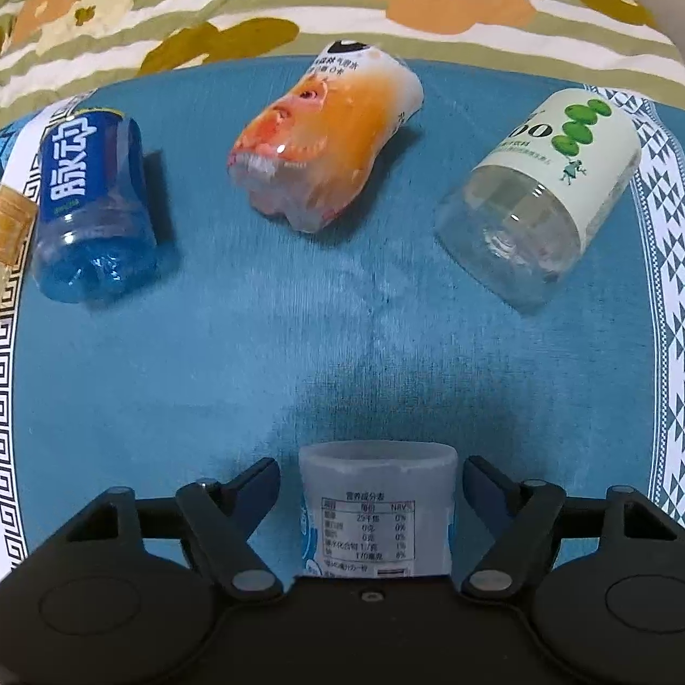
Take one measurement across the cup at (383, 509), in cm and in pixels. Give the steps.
Physical size ≈ 5.2 cm
Endpoints: (302, 509), (454, 509)
Size in the image = 454 − 302 = 152 px
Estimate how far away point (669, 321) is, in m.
0.195
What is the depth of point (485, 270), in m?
0.191
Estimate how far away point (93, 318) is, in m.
0.182
